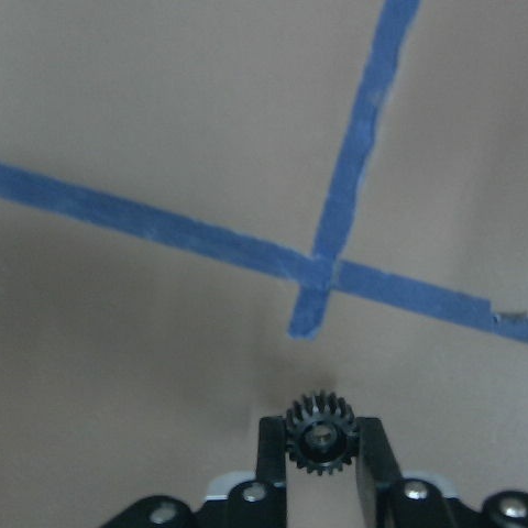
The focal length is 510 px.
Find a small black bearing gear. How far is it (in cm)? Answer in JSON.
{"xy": [322, 428], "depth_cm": 14.7}
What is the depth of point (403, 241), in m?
0.158
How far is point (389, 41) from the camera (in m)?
0.147
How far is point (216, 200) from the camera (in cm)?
15.3
